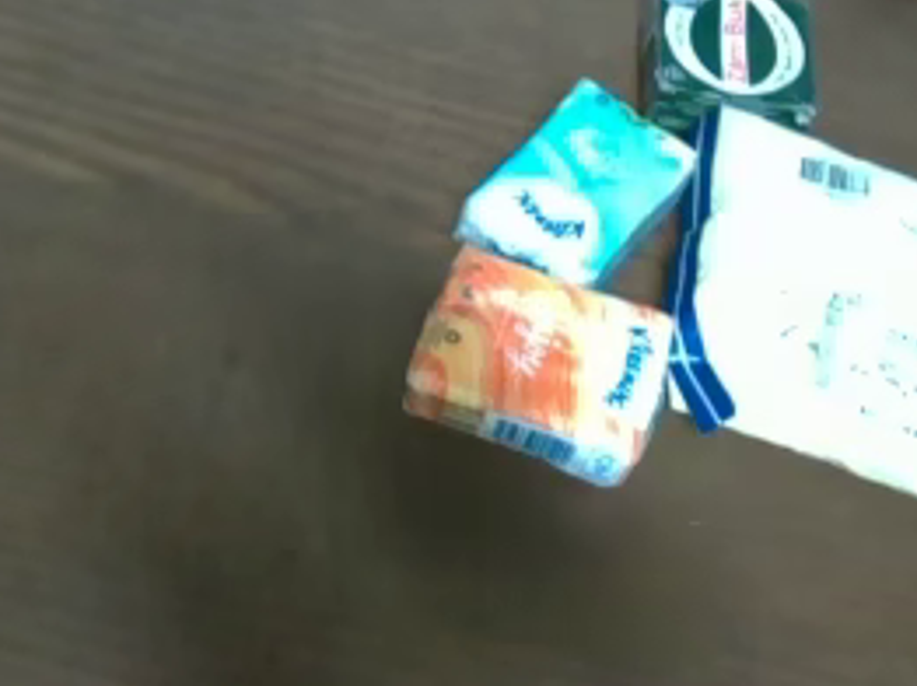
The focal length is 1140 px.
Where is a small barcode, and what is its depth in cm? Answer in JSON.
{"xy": [831, 173], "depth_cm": 38.4}
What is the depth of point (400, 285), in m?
0.382
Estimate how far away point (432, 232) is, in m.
0.394
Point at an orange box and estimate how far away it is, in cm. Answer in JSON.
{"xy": [544, 358], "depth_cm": 34.6}
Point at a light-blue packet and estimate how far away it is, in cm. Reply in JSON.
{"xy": [568, 204], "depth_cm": 37.0}
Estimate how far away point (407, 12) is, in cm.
43.8
